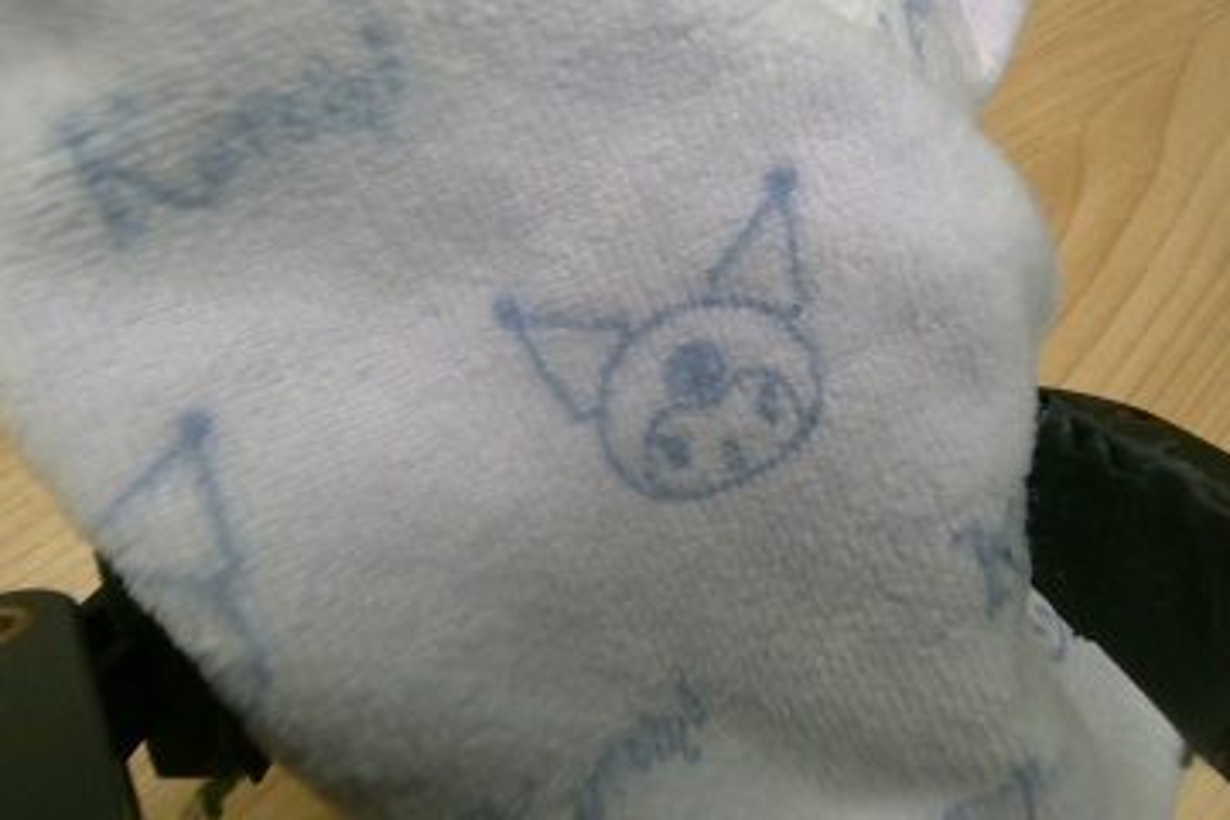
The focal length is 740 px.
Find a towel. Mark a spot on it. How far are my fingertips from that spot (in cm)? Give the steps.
Where the fingertips would meet: at (681, 423), depth ≈ 11.2 cm
Towel: at (541, 394), depth ≈ 6.7 cm
Forward = object depth - fingertip depth = 6.7 - 11.2 = -4.5 cm
Right of the fingertips ≈ -1.6 cm
Down from the fingertips ≈ -0.3 cm
Straight-line distance = √(forward² + right² + down²) = √((-4.5)² + (-1.6)² + (-0.3)²) = 4.8 cm
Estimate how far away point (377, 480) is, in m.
0.06
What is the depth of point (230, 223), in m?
0.06
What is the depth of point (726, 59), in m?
0.06
